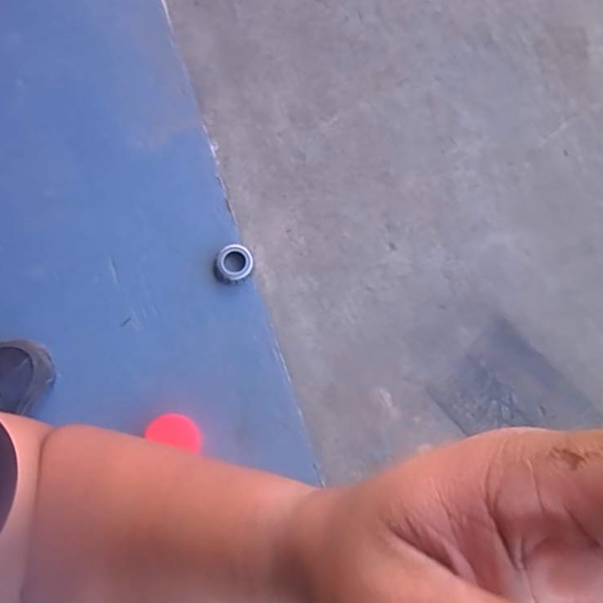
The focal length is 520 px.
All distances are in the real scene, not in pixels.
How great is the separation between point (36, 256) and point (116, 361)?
184 mm

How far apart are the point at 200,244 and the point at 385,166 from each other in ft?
0.97

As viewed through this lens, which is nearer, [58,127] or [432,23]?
[58,127]

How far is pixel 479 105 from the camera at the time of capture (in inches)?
32.09

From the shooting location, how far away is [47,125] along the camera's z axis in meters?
0.71

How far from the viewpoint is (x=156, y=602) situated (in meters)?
0.23

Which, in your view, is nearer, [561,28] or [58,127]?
[58,127]

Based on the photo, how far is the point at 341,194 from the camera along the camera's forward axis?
75.5cm

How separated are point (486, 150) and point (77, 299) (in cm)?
62.5

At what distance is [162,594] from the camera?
0.755 ft

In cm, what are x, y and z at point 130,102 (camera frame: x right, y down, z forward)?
(-25.7, -30.1, 73.8)

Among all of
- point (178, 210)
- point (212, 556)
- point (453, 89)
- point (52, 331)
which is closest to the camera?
point (212, 556)

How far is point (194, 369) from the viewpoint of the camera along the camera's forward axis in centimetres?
67.7

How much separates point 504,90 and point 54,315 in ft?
2.43

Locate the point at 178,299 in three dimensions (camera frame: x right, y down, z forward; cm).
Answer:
(-16.6, -0.4, 68.1)

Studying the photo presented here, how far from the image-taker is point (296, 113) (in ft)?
2.54

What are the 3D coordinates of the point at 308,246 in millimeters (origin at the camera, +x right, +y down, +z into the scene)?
(7, -78, 729)

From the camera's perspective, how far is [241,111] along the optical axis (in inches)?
29.96

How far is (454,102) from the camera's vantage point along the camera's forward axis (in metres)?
0.81

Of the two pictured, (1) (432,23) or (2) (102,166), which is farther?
(1) (432,23)

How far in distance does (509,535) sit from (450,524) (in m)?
0.01

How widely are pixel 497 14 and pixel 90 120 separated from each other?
26.28 inches

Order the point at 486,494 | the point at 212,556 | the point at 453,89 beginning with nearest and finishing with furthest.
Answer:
the point at 486,494 < the point at 212,556 < the point at 453,89
